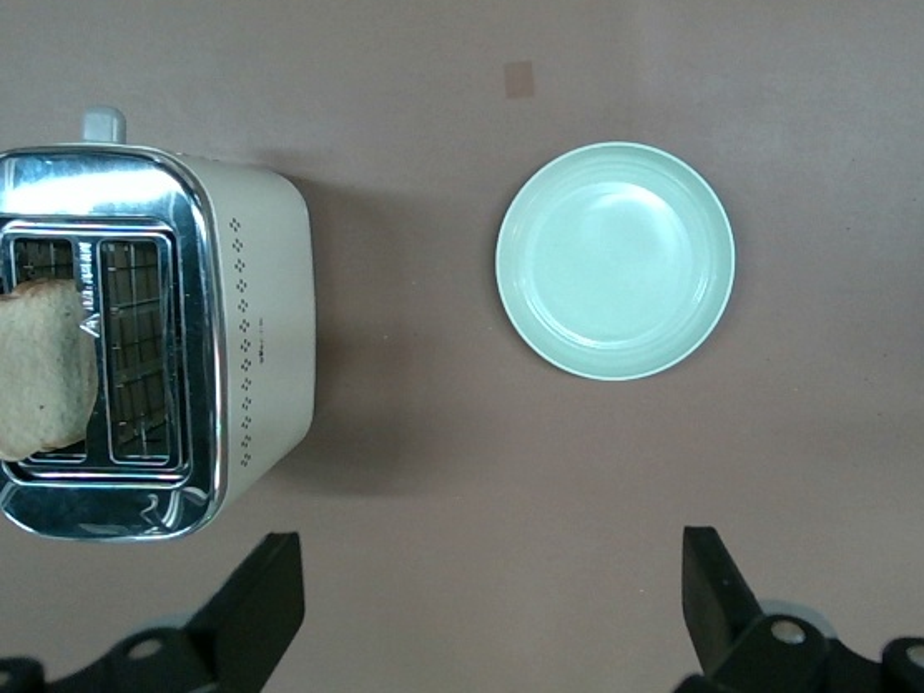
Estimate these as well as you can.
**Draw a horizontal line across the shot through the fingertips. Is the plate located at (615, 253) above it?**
Yes.

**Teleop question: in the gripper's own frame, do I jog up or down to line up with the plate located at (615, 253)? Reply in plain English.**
Go up.

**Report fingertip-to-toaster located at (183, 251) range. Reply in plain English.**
About 30.7 centimetres.

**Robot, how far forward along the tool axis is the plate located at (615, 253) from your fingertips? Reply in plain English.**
39.3 centimetres.

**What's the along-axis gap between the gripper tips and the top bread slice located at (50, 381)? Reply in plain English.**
Roughly 21.9 centimetres ahead of the tips.

